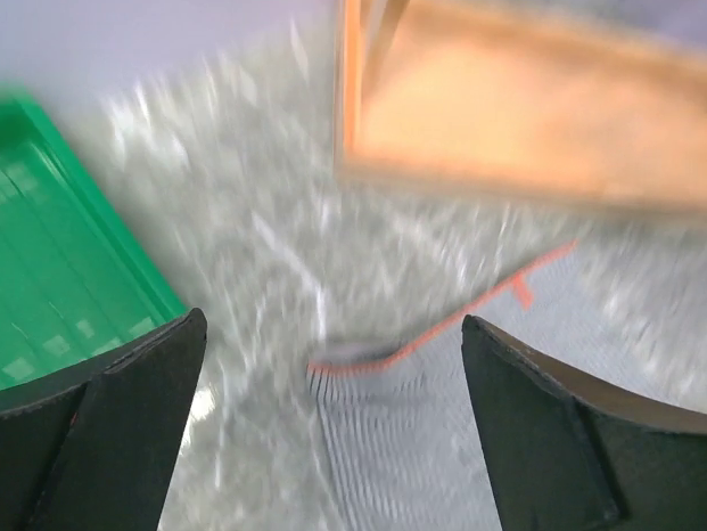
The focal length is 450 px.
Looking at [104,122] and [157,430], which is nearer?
[157,430]

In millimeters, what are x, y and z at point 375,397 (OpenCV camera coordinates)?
(19, 116, 391)

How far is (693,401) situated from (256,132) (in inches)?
21.32

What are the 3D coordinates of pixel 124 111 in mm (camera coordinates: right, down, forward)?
(-215, -145, 415)

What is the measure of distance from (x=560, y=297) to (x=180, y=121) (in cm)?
42.6

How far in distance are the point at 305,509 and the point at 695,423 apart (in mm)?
344

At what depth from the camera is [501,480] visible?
0.364 ft

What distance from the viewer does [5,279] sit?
0.345m

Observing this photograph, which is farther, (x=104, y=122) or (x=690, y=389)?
(x=690, y=389)

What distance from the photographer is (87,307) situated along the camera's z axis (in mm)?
355

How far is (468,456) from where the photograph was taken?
0.396 meters

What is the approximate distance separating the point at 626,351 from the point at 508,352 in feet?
1.484

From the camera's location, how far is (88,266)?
36.4 centimetres

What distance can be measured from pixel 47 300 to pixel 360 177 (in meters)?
0.287

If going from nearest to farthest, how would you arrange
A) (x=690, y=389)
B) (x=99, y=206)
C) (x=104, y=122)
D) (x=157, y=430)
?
1. (x=157, y=430)
2. (x=99, y=206)
3. (x=104, y=122)
4. (x=690, y=389)

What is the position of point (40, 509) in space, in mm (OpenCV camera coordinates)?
(-51, 40, 72)

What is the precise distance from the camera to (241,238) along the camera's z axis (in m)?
0.406

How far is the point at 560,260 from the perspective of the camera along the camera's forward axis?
489mm

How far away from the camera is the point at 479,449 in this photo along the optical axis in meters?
0.400

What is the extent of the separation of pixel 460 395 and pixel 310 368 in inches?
5.62

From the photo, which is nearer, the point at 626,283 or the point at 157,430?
the point at 157,430

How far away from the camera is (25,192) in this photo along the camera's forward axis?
368mm

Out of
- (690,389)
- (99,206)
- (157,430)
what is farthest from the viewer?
(690,389)
